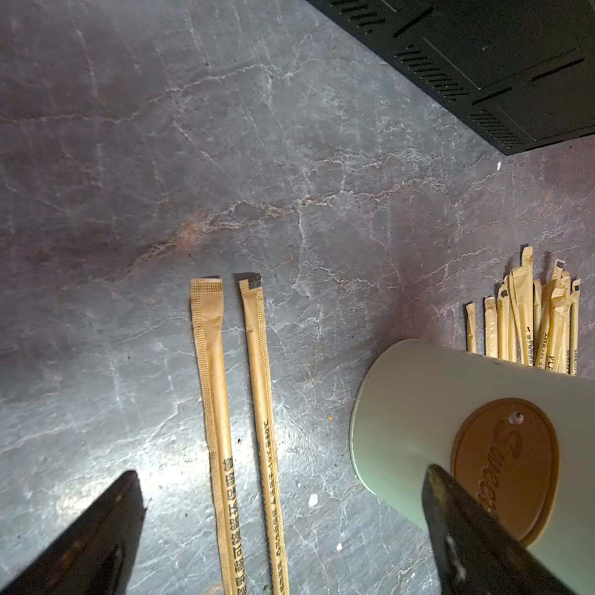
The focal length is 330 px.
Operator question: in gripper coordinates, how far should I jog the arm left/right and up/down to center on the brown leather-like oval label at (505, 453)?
Go 9.5 cm to the right and 3.2 cm down.
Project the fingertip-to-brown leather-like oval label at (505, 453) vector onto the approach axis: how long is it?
About 3.6 cm.
